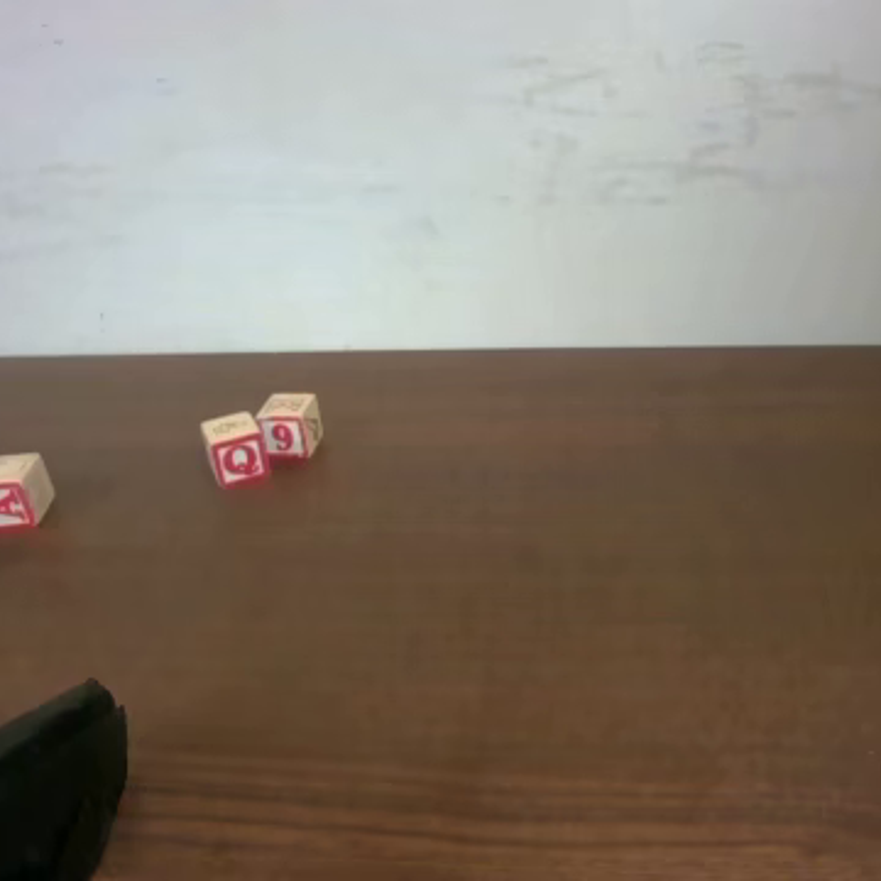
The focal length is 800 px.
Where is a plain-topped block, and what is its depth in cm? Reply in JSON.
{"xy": [11, 493], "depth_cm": 42.1}
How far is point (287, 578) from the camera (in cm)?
38.9
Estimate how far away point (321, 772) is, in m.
0.29
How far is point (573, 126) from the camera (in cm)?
54.5
